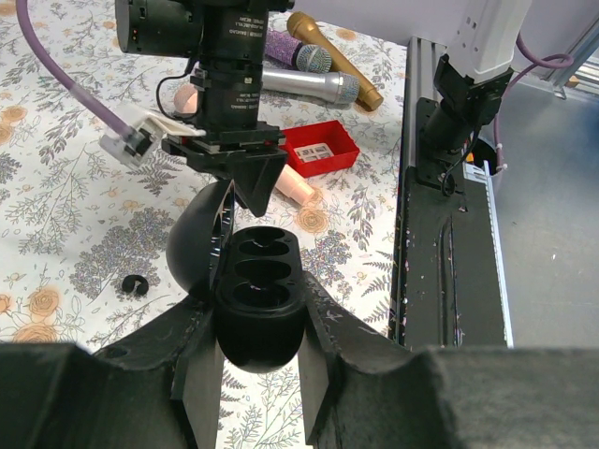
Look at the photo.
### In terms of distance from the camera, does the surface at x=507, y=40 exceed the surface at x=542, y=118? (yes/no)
No.

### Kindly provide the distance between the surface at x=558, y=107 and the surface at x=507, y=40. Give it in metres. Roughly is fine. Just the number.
0.40

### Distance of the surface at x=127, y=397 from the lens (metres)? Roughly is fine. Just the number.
0.03

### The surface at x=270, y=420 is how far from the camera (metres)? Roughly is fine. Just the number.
0.36

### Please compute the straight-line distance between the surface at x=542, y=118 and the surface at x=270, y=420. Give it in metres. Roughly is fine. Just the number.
0.72

